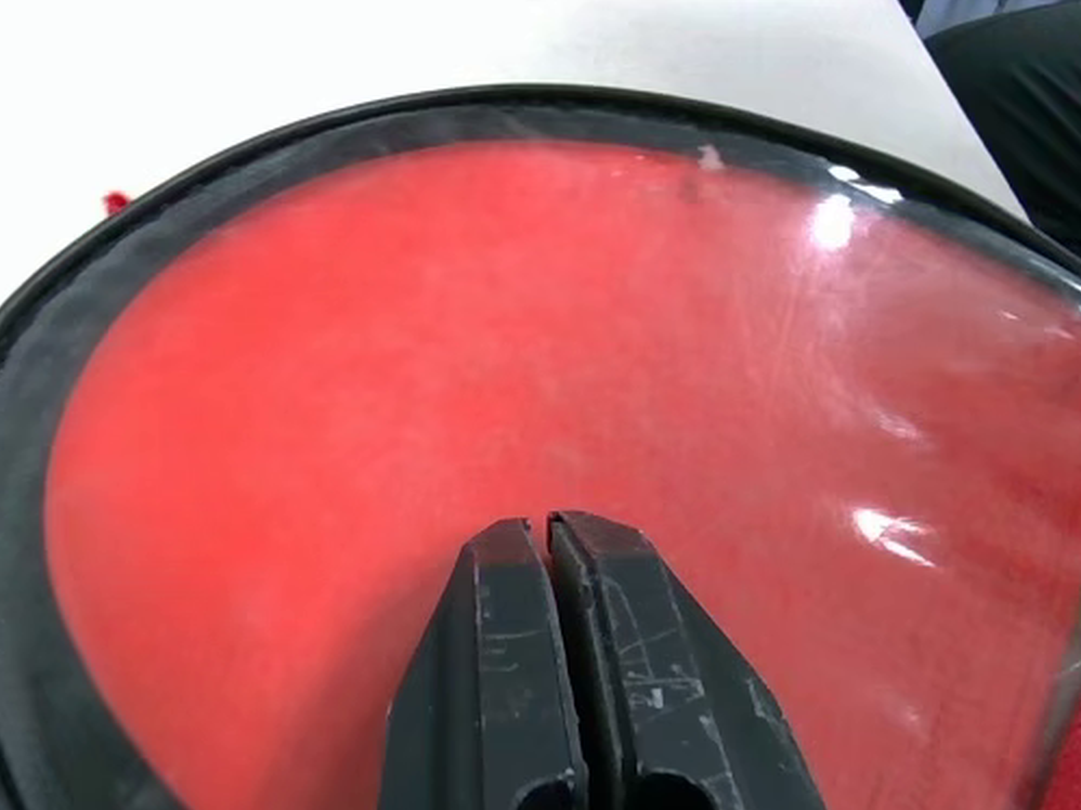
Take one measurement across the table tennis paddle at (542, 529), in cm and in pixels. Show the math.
True size ≈ 13.7 cm
Edges: (51, 482), (1079, 582)
Apparent size = √((1079 - 51)² + (582 - 482)²) = 1033 px
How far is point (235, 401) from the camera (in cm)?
12.1
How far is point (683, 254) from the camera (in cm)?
15.4
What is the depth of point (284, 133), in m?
0.156
